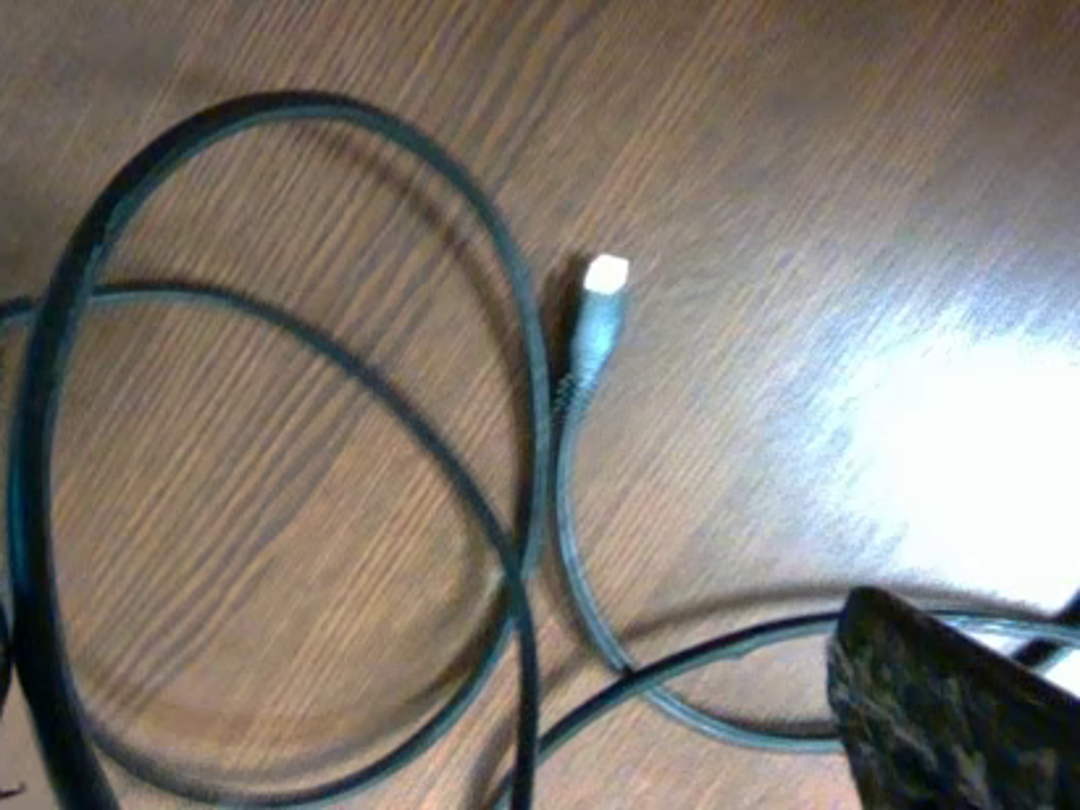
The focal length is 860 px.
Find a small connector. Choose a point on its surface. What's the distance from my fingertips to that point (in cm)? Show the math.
Where the fingertips would meet: pixel (420, 646), depth ≈ 9.5 cm
Small connector: pixel (600, 311), depth ≈ 24.3 cm
Forward = object depth - fingertip depth = 24.3 - 9.5 = 14.8 cm
Right of the fingertips ≈ 5.1 cm
Down from the fingertips ≈ -4.1 cm
Total distance = sqrt(forward^2 + right^2 + down^2) = sqrt(14.8^2 + 5.1^2 + (-4.1)^2) = 16.2 cm
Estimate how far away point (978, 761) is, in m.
0.073
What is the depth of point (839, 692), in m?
0.096
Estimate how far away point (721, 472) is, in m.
0.252
